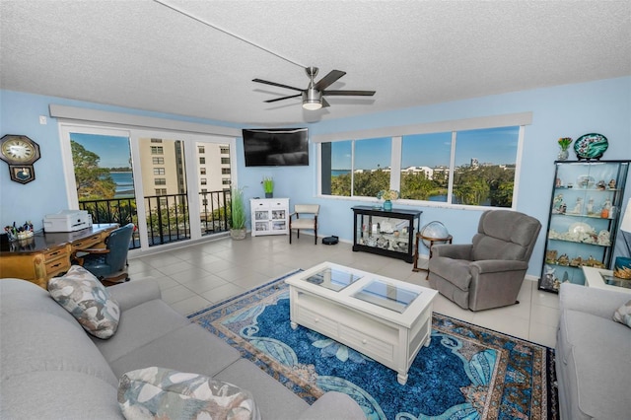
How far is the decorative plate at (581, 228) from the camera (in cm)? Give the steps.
Edge pixels: (568, 230), (594, 230)
Physical span ≈ 30.4 cm
Apparent span = 594 - 568 = 26 px
Focal length ≈ 270 px
Distance from the camera = focal length · physical span / apparent span = 270 · 30.4 / 26 = 315.7 cm
